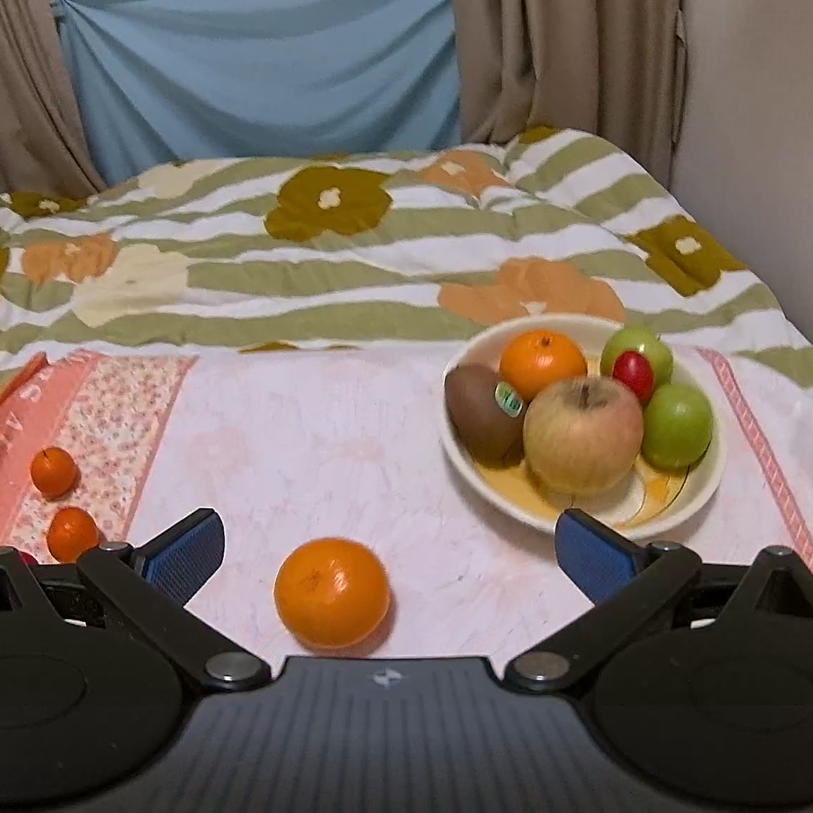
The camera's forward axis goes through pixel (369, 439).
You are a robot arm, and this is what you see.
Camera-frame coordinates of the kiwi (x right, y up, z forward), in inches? (2.4, -0.4, 12.4)
